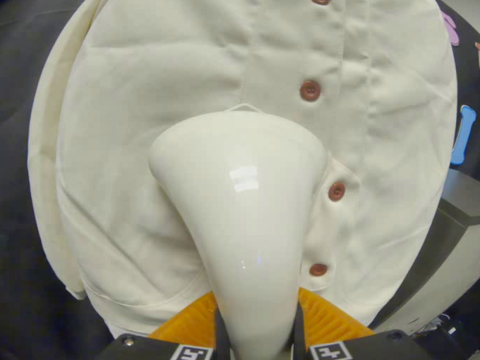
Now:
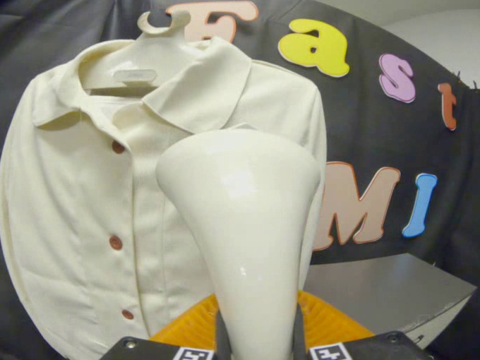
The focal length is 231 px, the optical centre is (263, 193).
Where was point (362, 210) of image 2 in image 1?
hidden
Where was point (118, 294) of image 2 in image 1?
[310, 49]
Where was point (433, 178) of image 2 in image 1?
[473, 113]
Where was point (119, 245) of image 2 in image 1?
[327, 1]
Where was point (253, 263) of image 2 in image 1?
moved
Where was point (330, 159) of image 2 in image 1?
hidden
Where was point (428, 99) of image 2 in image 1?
[468, 50]
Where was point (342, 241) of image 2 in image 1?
hidden
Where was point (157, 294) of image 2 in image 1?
[363, 59]
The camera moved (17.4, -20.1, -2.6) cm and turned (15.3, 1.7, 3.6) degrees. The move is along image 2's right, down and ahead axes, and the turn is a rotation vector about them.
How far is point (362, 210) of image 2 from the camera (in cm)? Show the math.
Same point in image 1: hidden, so can't triangulate
Estimated depth ≈ 69.8 cm
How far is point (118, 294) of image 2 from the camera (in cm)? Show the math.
Same point in image 1: (310, 49)
Lens distortion: too large to triangulate
Estimated depth ≈ 18.4 cm
